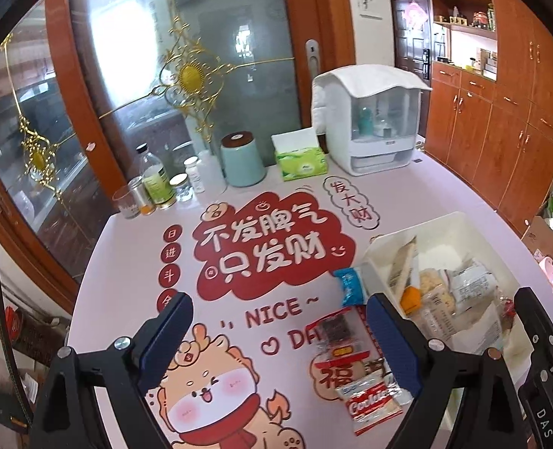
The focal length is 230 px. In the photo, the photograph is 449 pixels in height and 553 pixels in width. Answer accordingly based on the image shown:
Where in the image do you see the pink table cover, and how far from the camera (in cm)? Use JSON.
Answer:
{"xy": [134, 263], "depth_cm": 48.9}

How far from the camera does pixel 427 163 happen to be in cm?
64.2

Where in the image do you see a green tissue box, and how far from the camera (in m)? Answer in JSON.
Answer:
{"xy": [301, 163], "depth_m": 0.613}

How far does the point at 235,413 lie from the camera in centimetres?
24.7

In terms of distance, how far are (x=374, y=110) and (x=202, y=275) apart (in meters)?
0.563

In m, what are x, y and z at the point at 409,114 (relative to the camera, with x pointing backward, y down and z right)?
(-0.522, -0.311, 0.369)

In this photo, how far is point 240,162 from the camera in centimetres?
59.8

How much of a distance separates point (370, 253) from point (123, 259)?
1.869 ft

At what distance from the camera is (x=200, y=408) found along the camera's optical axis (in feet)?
0.827

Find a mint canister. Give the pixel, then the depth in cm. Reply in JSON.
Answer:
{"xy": [242, 159], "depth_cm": 59.4}

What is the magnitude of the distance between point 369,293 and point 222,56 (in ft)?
2.181

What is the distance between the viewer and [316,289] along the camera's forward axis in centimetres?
39.0

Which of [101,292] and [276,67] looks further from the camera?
[276,67]

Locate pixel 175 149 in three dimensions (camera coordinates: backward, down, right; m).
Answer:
(-0.635, -0.229, -0.307)

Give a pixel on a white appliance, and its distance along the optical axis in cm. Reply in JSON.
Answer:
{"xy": [373, 127], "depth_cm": 53.1}

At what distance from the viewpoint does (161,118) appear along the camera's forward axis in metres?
0.565

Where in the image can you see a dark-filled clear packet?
(335, 334)

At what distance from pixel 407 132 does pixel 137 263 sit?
0.798 metres

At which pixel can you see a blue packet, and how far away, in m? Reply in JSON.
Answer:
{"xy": [350, 287], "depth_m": 0.357}

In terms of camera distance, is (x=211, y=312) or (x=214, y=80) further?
(x=214, y=80)

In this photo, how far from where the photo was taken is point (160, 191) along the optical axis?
59.9cm

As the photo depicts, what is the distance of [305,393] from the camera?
0.262 metres

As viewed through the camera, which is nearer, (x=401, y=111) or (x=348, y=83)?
(x=348, y=83)
